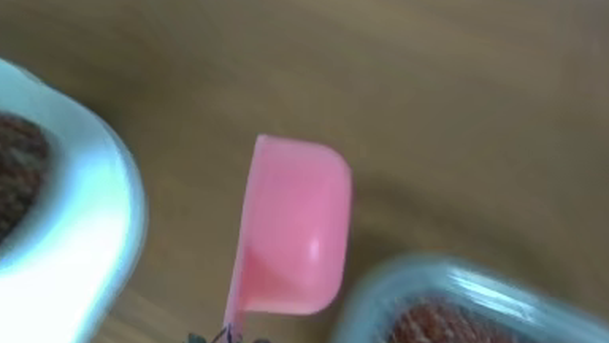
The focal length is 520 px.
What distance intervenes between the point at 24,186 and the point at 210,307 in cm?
12.7

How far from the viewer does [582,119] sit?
39.3 cm

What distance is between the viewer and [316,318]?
0.313m

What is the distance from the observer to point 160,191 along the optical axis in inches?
12.77

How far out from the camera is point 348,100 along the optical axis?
1.210ft

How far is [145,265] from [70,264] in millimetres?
51

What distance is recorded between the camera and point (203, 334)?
0.299m

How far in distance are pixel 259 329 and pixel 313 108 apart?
152 millimetres

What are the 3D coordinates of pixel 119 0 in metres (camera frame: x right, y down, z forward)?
(-0.137, -0.127, 0.369)

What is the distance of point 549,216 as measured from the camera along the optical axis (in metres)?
0.362

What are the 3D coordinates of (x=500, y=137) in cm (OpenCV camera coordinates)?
(13.4, -2.4, 37.7)

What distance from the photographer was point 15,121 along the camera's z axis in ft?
0.900

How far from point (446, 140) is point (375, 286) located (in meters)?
0.143

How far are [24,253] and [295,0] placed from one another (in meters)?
0.260

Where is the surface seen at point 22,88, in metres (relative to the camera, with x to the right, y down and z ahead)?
(-0.150, -0.045, 0.258)

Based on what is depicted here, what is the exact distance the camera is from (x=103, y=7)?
14.36 inches

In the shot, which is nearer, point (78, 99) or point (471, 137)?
point (78, 99)

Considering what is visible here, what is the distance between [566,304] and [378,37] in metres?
0.218

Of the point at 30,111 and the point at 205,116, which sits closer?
the point at 30,111

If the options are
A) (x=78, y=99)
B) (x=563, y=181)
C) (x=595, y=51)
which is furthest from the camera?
(x=595, y=51)

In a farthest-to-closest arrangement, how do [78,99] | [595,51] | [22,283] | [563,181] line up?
[595,51] → [563,181] → [78,99] → [22,283]

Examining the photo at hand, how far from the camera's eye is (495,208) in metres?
0.357
